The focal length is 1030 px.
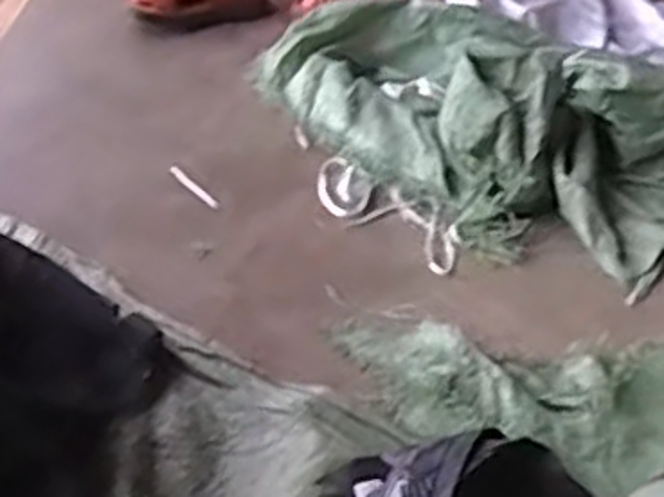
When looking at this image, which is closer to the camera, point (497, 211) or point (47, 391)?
point (47, 391)

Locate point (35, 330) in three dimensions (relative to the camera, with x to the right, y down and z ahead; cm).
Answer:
(-29.7, 8.2, 102.9)

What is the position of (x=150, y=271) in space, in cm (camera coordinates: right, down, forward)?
(-23.9, 3.0, 135.7)

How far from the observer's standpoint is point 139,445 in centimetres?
108.8

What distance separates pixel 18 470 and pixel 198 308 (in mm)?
424

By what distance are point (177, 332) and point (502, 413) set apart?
0.394 metres

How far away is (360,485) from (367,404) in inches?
6.06

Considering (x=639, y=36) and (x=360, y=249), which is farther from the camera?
(x=639, y=36)

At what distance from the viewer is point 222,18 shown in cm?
183.5

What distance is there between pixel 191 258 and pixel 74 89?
41.1 cm

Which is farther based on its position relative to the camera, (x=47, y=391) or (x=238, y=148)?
(x=238, y=148)

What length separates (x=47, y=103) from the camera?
1.582 metres

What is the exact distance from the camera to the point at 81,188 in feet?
4.761

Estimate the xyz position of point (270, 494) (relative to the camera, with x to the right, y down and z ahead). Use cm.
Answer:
(-6.3, 25.4, 106.0)

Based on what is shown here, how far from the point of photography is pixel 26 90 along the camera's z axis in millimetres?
1602

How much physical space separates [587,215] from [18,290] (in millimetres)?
823

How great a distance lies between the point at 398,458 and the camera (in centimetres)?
100.9

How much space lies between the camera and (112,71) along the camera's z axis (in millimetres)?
1688

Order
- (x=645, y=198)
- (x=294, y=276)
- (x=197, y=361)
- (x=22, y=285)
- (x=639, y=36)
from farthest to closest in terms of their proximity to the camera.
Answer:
(x=639, y=36)
(x=645, y=198)
(x=294, y=276)
(x=197, y=361)
(x=22, y=285)

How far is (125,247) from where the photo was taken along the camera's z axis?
137.8 cm

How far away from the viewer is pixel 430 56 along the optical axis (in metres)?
1.781

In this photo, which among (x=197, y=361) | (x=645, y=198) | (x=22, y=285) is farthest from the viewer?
(x=645, y=198)

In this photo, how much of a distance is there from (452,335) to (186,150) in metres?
0.534
